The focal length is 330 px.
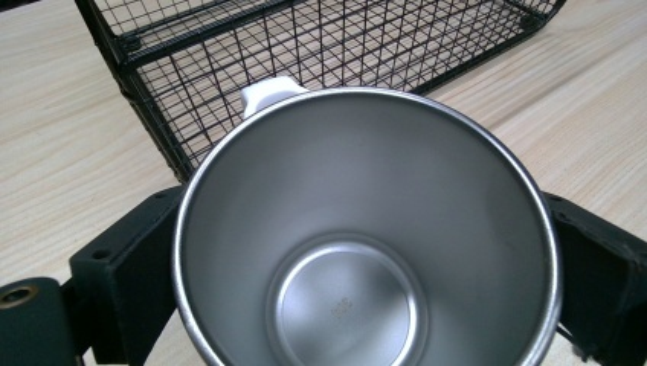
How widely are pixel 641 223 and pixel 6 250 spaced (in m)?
0.35

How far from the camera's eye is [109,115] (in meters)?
0.24

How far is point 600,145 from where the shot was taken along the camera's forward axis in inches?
8.48

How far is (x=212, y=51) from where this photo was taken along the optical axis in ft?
0.91

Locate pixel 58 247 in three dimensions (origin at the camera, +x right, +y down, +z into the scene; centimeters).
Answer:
(-14.7, 3.6, 18.3)

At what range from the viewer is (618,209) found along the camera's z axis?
189mm

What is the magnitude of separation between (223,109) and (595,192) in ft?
0.80

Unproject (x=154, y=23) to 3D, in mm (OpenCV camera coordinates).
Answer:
(-152, -144, 296)

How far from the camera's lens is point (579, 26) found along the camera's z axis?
0.958 feet

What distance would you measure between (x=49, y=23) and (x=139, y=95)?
0.976 ft

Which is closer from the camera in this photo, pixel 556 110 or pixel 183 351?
pixel 183 351

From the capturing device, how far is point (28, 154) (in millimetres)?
221

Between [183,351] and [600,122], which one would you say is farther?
[600,122]

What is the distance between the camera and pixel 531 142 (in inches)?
8.59

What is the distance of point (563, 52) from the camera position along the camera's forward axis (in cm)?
27.1

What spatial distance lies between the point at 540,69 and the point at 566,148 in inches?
3.25

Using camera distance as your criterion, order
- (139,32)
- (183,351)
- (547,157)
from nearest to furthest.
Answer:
1. (183,351)
2. (547,157)
3. (139,32)
